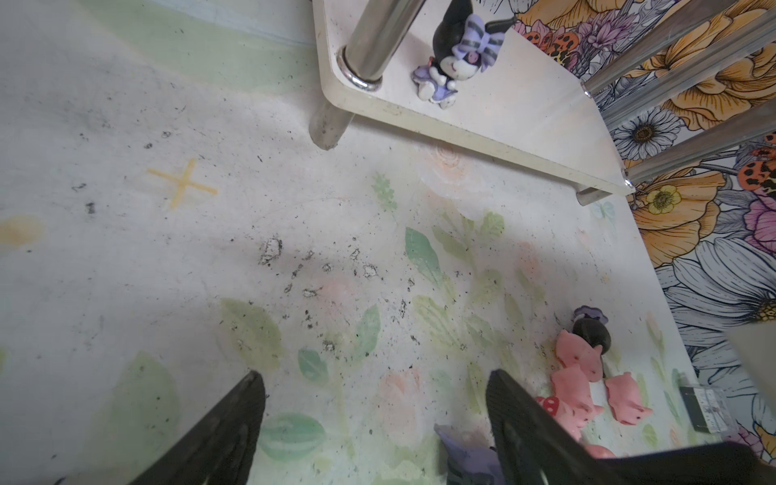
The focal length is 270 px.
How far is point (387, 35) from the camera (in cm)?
13.9
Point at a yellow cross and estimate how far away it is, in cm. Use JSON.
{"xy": [184, 182], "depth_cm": 15.5}
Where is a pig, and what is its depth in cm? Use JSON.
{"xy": [629, 411], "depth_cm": 29.3}
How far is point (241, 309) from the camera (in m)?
0.149
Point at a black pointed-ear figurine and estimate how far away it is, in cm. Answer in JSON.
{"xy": [467, 43], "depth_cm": 15.4}
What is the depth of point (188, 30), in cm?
18.7
